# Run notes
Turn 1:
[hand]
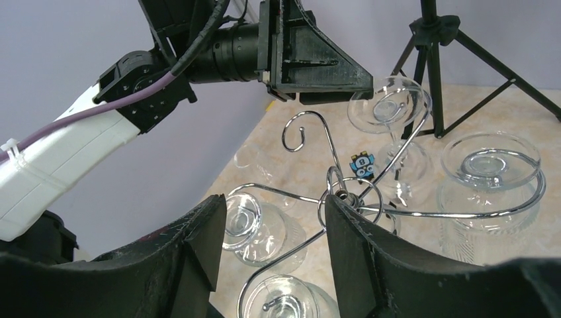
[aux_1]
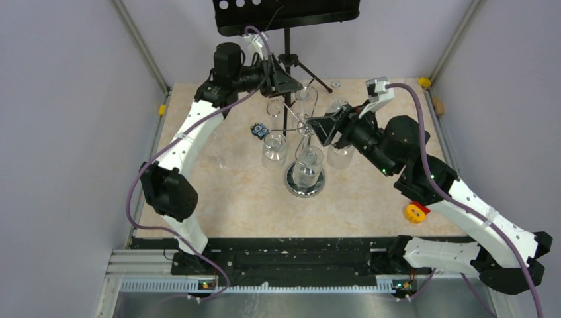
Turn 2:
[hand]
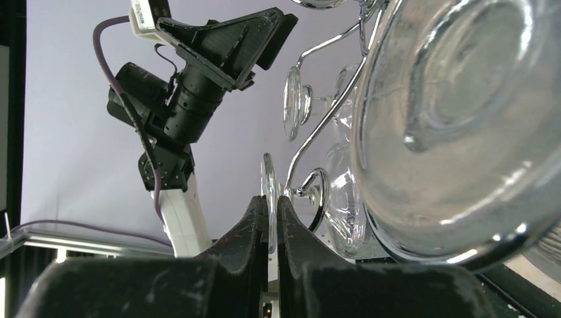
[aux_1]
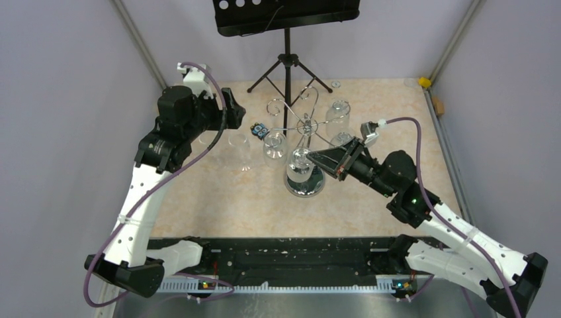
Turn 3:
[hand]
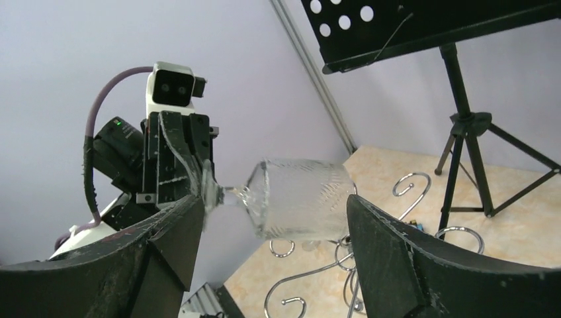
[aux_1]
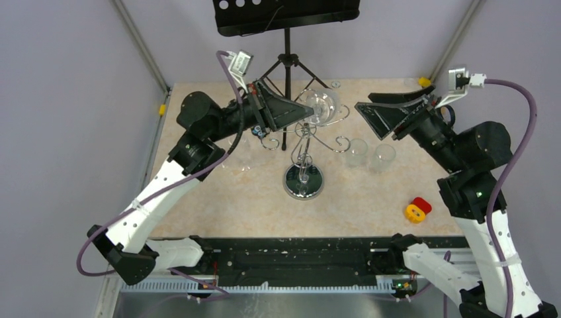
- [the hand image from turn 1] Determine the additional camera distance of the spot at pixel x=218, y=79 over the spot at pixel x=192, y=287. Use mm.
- About 219 mm
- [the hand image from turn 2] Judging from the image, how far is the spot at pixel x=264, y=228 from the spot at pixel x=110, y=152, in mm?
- About 781 mm
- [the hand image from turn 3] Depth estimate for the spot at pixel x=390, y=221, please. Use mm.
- About 105 mm
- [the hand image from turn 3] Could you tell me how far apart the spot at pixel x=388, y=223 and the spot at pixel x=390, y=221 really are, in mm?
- About 3 mm
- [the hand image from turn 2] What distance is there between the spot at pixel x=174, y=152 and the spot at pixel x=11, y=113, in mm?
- About 2315 mm
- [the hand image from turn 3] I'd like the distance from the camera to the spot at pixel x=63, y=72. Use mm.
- About 662 mm
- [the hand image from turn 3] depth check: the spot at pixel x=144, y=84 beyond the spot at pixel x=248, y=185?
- Yes
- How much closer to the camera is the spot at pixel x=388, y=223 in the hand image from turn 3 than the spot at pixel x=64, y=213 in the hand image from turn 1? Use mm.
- 535 mm
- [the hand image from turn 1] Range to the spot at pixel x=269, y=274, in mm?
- About 239 mm
